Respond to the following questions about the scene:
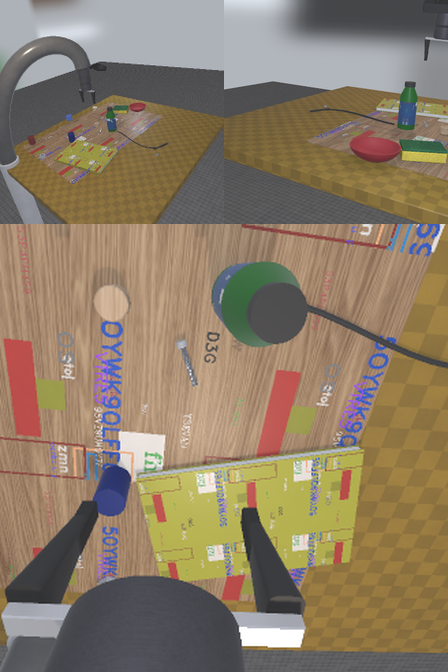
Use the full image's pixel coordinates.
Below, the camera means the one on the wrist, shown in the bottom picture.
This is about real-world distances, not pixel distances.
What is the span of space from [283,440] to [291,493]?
6.5cm

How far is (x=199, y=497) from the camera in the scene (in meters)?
0.38

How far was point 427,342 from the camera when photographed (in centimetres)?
34.4

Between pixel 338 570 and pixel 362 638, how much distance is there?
0.17 meters

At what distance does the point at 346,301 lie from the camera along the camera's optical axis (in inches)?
12.44

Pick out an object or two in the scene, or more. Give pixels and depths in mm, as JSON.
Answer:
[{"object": "bolt", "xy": [188, 361], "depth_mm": 316}, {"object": "bottle", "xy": [265, 309], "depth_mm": 182}, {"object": "book", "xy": [284, 499], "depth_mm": 397}, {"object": "cylinder", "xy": [112, 302], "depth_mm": 272}]

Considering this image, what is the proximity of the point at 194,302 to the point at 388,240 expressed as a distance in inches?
6.56

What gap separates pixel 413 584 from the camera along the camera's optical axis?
51.0 centimetres

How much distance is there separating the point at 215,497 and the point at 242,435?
0.08 m

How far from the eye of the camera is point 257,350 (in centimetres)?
32.6

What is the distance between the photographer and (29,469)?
354mm

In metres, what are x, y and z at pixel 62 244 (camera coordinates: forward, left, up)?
(0.266, 0.131, 0.164)

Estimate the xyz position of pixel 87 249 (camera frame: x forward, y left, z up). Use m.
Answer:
(0.270, 0.111, 0.161)

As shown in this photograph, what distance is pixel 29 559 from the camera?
41.2 cm

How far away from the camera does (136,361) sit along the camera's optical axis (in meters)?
0.32
